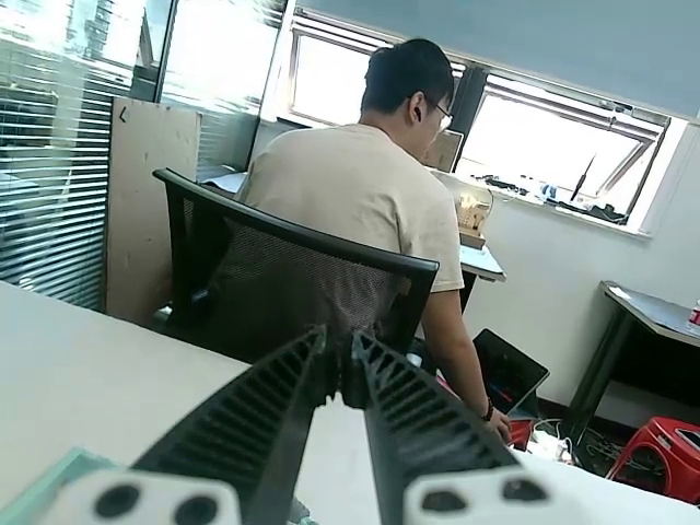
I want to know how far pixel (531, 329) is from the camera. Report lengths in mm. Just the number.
2635
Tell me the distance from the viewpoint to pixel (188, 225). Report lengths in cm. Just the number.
88.9
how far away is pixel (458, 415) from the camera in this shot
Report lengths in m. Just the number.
0.098
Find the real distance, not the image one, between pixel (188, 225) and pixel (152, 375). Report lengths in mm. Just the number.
385
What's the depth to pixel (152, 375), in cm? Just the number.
56.6
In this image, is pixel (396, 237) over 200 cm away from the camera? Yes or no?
No
